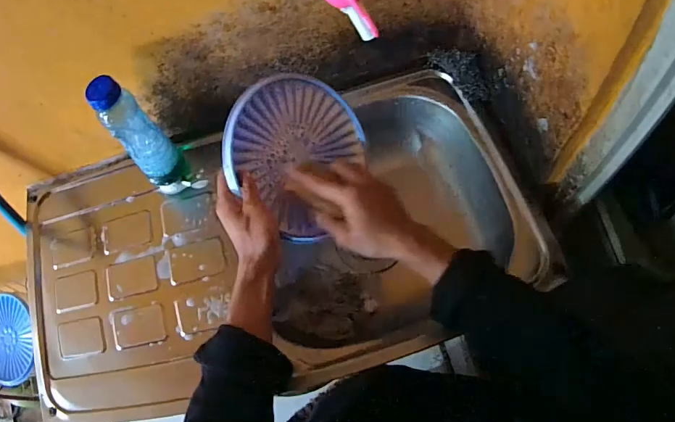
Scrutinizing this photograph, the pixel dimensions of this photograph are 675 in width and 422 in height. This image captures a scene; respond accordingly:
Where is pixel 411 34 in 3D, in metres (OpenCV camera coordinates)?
(0.113, -0.254, 0.614)

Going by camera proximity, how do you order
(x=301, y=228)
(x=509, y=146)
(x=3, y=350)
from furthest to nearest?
(x=3, y=350) > (x=509, y=146) > (x=301, y=228)

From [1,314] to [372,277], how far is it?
0.78 metres

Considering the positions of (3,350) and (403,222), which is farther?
(3,350)

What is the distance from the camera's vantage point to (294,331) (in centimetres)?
60.8

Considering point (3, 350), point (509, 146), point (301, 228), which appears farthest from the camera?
point (3, 350)

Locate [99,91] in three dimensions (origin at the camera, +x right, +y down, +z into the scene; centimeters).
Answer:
(-26.6, -12.9, 43.8)

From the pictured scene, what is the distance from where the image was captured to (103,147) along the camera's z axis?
61.6 cm

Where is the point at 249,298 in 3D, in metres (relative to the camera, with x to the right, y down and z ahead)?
(-0.087, 0.090, 0.441)

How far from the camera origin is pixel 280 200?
0.52 meters

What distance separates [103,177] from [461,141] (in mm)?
578

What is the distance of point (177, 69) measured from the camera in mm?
525

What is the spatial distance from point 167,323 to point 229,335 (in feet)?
0.56

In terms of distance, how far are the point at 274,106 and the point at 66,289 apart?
412 mm

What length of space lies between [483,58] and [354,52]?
193 millimetres

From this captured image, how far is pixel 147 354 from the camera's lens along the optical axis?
0.54 metres

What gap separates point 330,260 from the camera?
674mm

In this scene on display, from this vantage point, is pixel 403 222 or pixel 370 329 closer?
pixel 403 222

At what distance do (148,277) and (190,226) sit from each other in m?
0.09

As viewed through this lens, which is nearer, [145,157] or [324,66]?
[145,157]

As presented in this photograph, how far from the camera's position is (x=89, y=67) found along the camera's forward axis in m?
0.46

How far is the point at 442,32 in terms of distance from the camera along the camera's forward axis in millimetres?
632

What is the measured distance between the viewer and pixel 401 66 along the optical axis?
2.178ft
